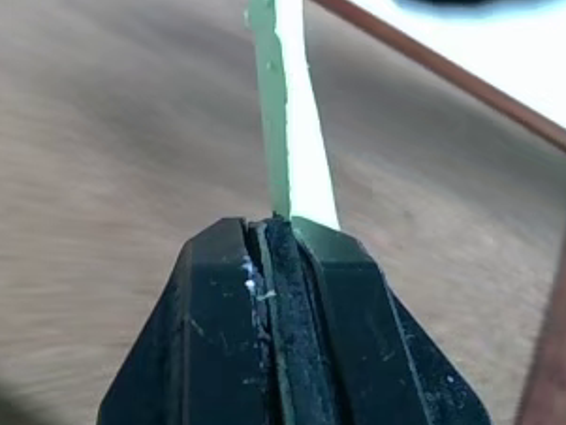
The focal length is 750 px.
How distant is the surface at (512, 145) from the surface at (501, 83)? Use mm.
71 millimeters.
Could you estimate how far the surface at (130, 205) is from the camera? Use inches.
8.4 inches.
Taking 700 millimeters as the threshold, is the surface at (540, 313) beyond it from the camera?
No.
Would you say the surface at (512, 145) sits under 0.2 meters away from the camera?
No.
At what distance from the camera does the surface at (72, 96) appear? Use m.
0.239 meters.
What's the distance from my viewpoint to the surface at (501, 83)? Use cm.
40.8 centimeters.
